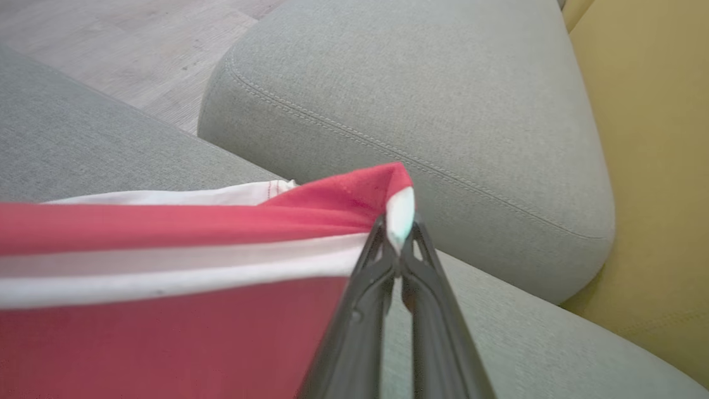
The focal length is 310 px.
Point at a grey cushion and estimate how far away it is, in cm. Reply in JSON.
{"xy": [406, 67], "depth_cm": 38.9}
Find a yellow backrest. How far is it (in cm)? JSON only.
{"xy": [682, 10], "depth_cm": 54.0}
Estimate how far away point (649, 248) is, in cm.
38.0
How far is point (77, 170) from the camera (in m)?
0.182
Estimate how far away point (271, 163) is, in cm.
35.7
